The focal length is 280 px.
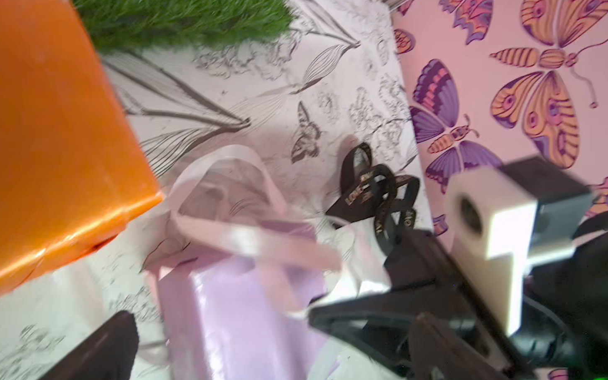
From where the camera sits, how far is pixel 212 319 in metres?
0.195

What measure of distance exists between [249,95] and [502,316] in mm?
302

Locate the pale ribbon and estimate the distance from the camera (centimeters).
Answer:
(235, 236), 20.4 centimeters

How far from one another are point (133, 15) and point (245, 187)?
0.188m

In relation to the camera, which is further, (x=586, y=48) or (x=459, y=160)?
(x=459, y=160)

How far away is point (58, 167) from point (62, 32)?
0.076 meters

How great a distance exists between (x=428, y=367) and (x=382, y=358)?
0.370 feet

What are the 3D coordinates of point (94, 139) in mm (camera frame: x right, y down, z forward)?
(-125, -28, 153)

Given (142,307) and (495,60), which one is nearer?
(142,307)

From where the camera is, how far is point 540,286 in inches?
8.37

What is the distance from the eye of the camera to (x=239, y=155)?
318 millimetres

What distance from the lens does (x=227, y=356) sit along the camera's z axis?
200 mm

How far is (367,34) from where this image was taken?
0.576 meters

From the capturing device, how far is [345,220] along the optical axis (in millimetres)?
439

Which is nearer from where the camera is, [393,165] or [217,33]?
[217,33]

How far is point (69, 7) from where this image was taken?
0.493 ft

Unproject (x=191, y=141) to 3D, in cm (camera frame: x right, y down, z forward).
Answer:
(-11.8, -4.8, 27.8)

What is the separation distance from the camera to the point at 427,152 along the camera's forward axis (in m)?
0.695
